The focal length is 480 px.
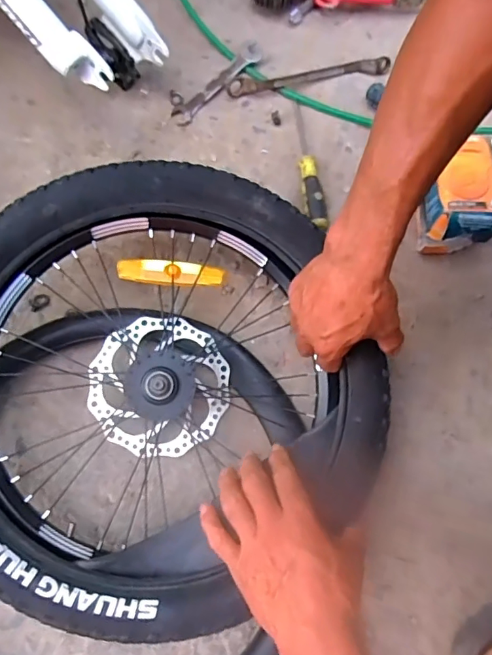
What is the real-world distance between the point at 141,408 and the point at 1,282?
0.588 feet

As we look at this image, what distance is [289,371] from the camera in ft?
1.827

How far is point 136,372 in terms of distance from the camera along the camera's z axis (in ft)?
1.518

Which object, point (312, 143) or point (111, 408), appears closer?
point (111, 408)

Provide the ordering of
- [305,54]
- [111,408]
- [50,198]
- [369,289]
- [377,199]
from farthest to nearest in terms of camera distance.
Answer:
[305,54] > [111,408] > [50,198] > [369,289] > [377,199]

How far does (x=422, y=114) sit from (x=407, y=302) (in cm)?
30.5

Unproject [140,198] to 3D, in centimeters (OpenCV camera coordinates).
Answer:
(-10.4, -12.8, 47.4)

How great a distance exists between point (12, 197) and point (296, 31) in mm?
464

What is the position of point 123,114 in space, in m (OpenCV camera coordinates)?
(-0.170, -0.295, 0.661)

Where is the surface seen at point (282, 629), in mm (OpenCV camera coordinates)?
(27, 227, 358)

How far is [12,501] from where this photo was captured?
44.0 cm

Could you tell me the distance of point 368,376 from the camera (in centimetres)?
46.4

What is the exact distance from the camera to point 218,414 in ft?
1.750

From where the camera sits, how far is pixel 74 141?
646mm

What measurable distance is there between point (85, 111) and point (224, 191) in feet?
1.072

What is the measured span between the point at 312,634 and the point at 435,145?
13.78 inches

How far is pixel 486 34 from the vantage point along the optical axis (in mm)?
276

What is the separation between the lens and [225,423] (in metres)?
0.535

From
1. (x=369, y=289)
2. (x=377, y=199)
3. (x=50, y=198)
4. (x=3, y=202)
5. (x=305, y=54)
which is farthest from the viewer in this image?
(x=305, y=54)

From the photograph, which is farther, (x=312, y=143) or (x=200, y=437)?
(x=312, y=143)

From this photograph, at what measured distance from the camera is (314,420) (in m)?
0.496

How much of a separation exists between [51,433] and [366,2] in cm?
71.8
